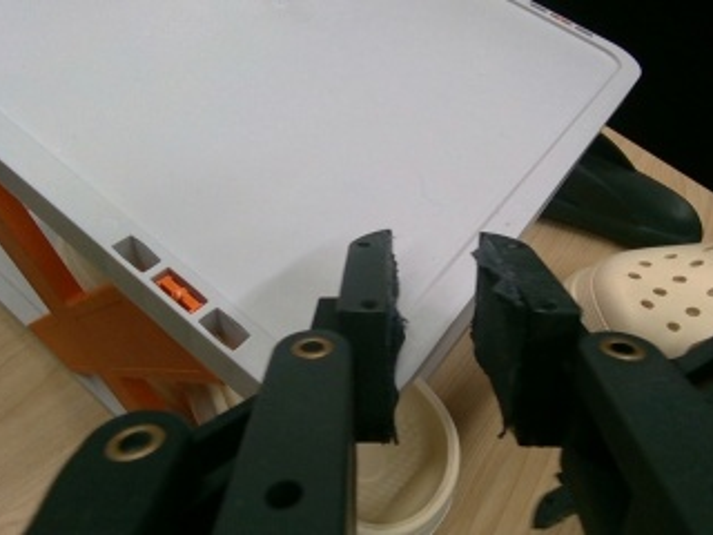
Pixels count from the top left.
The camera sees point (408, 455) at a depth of 0.21 meters.
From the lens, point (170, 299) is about 0.09 meters away.
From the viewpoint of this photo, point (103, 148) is 0.11 meters away.
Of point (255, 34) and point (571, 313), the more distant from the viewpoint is point (255, 34).
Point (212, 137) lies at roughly 0.13 meters from the camera.
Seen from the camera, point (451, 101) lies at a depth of 0.17 meters.
